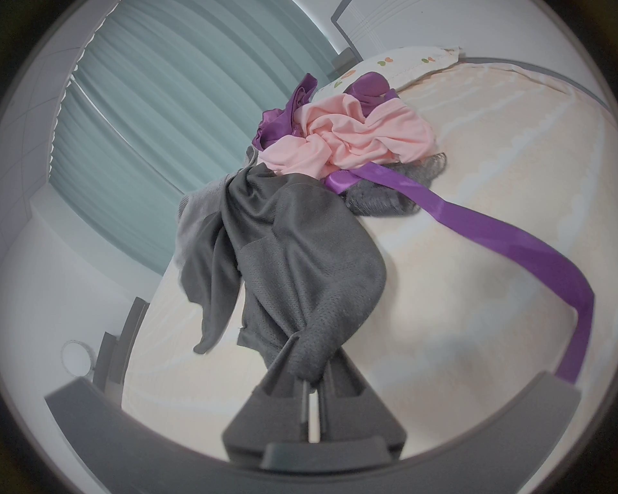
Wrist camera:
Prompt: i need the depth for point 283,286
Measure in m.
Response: 0.117 metres

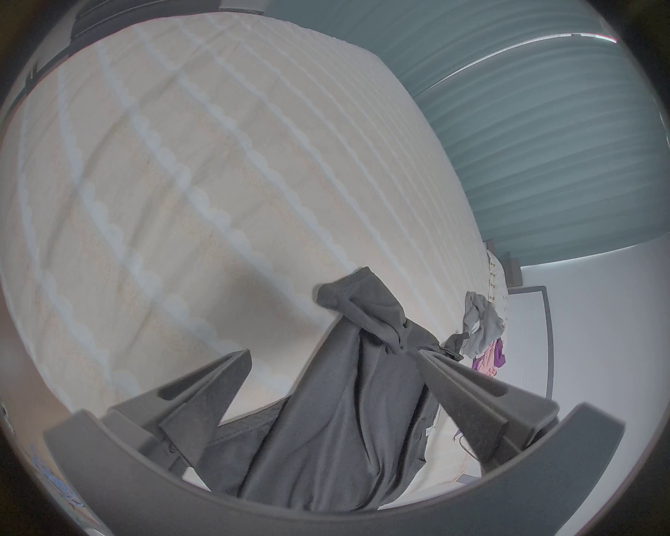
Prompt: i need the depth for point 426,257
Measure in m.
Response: 0.368 metres

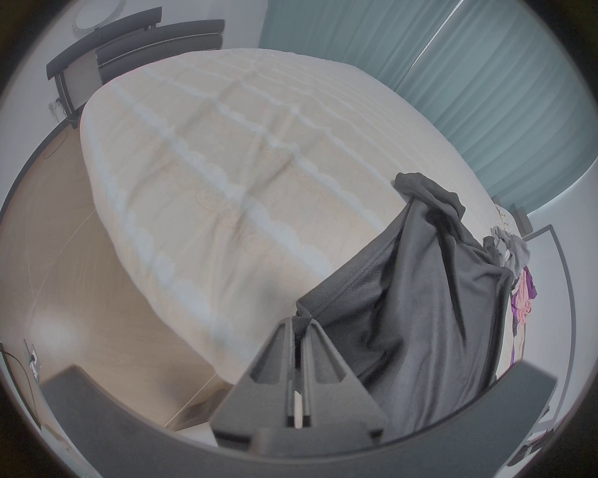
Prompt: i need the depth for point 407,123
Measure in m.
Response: 0.387 metres

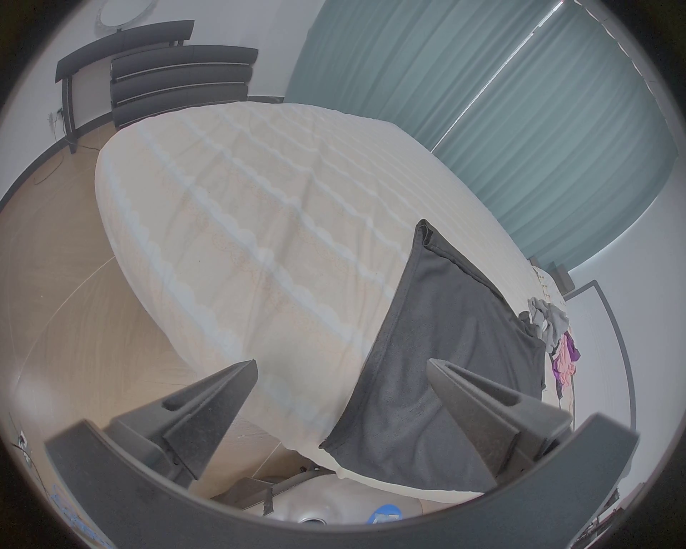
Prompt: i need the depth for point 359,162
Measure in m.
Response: 0.368 metres

